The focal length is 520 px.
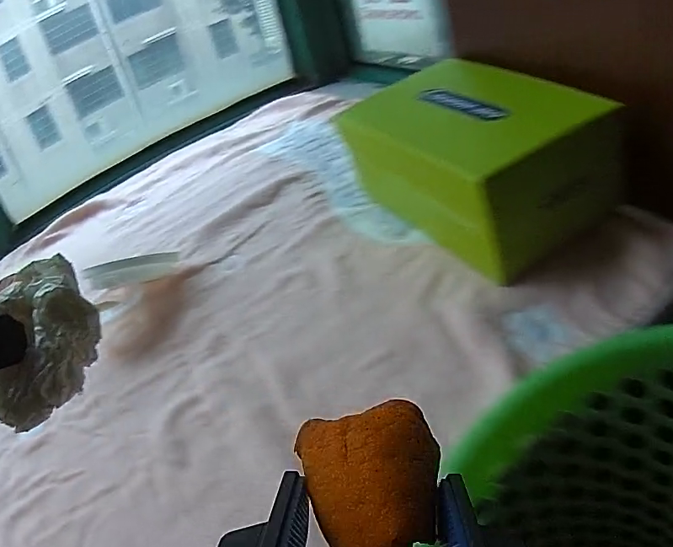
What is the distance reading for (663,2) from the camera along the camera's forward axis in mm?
265

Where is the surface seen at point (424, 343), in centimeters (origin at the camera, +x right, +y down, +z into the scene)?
(5.4, 4.3, 31.8)

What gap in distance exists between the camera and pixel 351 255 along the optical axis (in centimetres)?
41.9

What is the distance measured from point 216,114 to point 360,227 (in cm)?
53.2

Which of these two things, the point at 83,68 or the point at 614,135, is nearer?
the point at 614,135

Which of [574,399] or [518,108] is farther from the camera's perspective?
[518,108]

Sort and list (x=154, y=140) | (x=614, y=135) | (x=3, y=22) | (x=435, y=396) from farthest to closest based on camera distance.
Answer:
(x=154, y=140) → (x=3, y=22) → (x=614, y=135) → (x=435, y=396)

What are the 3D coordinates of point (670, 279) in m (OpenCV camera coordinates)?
(0.223, -0.004, 0.298)

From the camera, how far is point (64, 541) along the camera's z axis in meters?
0.26

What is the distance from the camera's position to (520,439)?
0.769ft

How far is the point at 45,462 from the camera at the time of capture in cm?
32.7

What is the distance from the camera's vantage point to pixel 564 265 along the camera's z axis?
13.37 inches

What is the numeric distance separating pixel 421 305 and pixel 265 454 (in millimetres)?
143

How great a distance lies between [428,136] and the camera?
14.06 inches

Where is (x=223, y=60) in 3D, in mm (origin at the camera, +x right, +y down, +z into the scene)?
(-198, -376, 841)

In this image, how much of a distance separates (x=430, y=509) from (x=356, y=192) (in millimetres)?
426

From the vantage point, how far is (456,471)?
8.37 inches

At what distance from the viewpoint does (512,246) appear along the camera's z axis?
32.7 cm

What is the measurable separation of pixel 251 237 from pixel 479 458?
332 mm

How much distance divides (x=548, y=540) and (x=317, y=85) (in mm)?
821

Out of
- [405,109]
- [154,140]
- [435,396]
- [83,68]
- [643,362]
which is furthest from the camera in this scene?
[154,140]

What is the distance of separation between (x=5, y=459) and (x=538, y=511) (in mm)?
398

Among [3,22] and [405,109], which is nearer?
[405,109]
